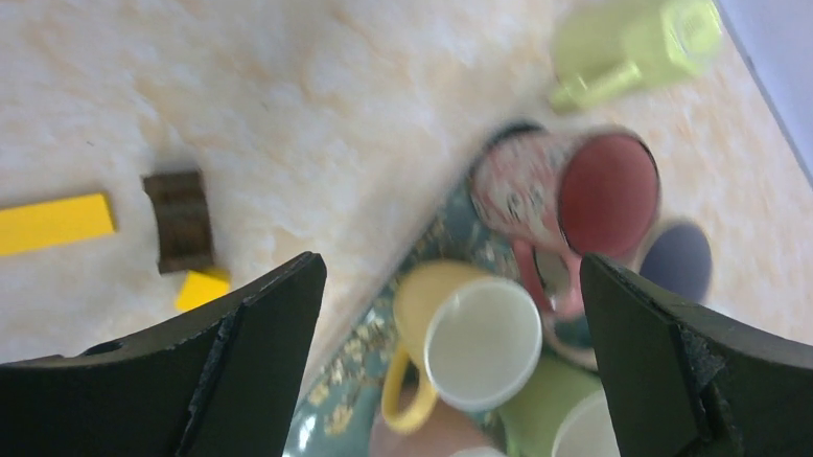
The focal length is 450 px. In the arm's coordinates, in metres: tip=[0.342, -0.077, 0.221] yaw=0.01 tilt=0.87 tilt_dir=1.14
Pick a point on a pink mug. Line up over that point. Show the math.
Pink mug: pixel (542, 164)
Going straight down, the gripper lands at: (323, 206)
Gap right in the image ≈ 0.116 m
Gap up in the image ≈ 0.032 m
Image right, in the arm's axes = (cos(yaw), sin(yaw)) = (cos(0.01), sin(0.01)) = (1.000, 0.010)
Image up, in the arm's axes = (-sin(yaw), cos(yaw)) = (-0.010, 1.000)
Move = gap right × image right + gap up × image up = 0.116 × (1.000, 0.010) + 0.032 × (-0.010, 1.000) = (0.116, 0.033) m
Target = tip + move = (0.342, -0.077) + (0.116, 0.033) = (0.458, -0.044) m
Distance to move = √(0.116² + 0.033²) = 0.121 m
Already lined up (within 0.02 m)? 0.121 ≥ 0.02, so no
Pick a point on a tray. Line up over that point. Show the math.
Tray: pixel (337, 409)
Going straight down, the gripper lands at: (323, 206)
Gap right in the image ≈ 0.005 m
Gap up in the image ≈ -0.158 m
Image right, in the arm's axes = (cos(yaw), sin(yaw)) = (cos(0.01), sin(0.01)) = (1.000, 0.010)
Image up, in the arm's axes = (-sin(yaw), cos(yaw)) = (-0.010, 1.000)
Move = gap right × image right + gap up × image up = 0.005 × (1.000, 0.010) + (-0.158) × (-0.010, 1.000) = (0.007, -0.158) m
Target = tip + move = (0.342, -0.077) + (0.007, -0.158) = (0.349, -0.235) m
Distance to move = √(0.007² + (-0.158)²) = 0.158 m
Already lined up (within 0.02 m)? 0.158 ≥ 0.02, so no
